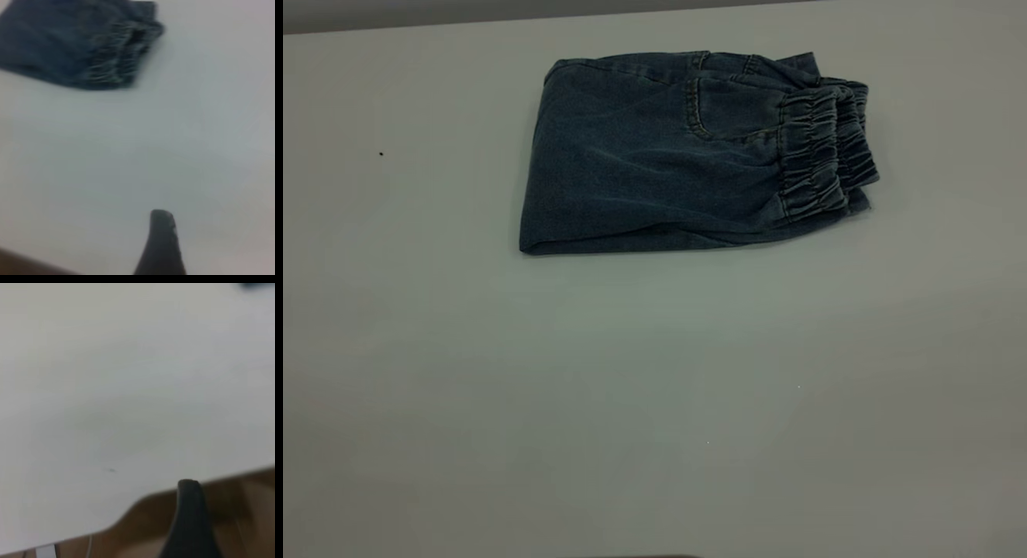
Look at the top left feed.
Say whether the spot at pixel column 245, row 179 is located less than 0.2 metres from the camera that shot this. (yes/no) no
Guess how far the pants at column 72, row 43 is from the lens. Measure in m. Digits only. 0.540
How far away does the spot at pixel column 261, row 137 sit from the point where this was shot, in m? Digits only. 0.501
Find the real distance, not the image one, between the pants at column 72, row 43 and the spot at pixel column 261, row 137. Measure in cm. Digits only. 31.4
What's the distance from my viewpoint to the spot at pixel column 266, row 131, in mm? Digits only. 506
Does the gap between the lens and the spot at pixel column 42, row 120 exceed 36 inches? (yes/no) no
